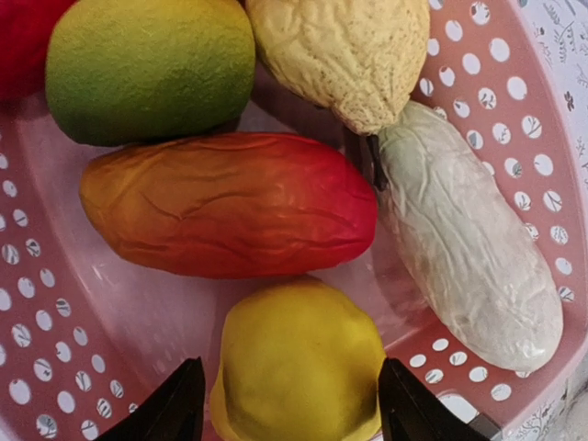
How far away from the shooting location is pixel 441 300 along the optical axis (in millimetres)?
103

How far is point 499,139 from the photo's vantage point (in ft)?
0.335

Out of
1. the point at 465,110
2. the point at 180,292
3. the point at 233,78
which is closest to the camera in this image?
the point at 233,78

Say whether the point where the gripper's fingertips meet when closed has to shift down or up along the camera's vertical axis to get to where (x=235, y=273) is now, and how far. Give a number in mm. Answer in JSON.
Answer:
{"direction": "up", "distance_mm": 33}

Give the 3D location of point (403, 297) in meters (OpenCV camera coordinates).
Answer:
(0.060, 0.043, 0.157)

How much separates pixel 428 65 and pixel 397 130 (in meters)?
0.041

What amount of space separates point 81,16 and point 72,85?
2.1 centimetres

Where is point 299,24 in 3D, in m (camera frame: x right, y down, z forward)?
(0.003, -0.059, 0.084)

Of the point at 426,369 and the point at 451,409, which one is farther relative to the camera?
the point at 426,369

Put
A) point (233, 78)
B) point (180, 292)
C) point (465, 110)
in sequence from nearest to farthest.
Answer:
point (233, 78) → point (465, 110) → point (180, 292)

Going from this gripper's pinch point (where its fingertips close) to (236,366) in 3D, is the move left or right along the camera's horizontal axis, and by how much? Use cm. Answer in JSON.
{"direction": "left", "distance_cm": 1.8}

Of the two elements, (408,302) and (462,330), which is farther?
(408,302)

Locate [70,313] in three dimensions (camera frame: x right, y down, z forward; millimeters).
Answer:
(-99, 44, 112)

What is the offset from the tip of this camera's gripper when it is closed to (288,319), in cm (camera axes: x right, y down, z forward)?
(-0.1, -1.9, 0.2)

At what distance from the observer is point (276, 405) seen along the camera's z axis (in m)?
0.081

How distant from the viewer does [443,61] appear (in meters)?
0.108

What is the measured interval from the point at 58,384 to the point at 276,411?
0.272 ft

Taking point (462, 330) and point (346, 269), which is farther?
point (346, 269)

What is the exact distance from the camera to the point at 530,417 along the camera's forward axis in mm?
81

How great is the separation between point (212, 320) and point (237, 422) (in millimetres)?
62

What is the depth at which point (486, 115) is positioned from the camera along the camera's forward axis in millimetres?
102

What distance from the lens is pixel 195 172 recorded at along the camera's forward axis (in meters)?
0.091

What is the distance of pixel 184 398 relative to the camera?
0.242 ft

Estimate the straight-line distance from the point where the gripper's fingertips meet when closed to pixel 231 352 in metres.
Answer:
0.021

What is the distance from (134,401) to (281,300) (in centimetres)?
9.7

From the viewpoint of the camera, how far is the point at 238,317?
0.338 feet

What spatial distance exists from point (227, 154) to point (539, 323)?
0.126m
